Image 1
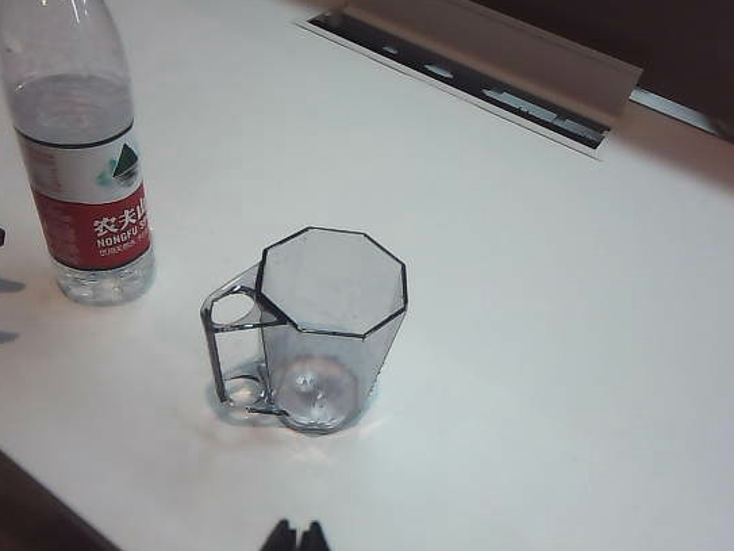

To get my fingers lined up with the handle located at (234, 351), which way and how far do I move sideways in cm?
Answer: 7.8 to the left
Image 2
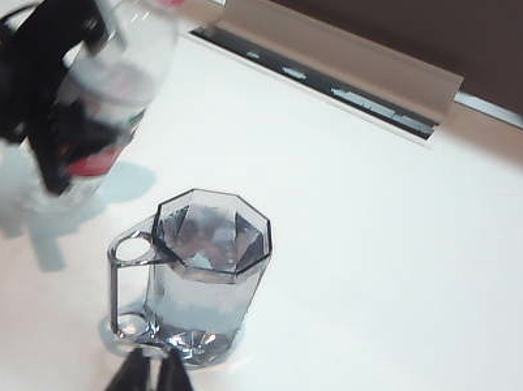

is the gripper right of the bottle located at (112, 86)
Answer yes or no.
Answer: Yes
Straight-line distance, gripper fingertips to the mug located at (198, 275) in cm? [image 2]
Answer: 27.1
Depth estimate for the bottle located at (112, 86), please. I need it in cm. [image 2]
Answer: 41.7
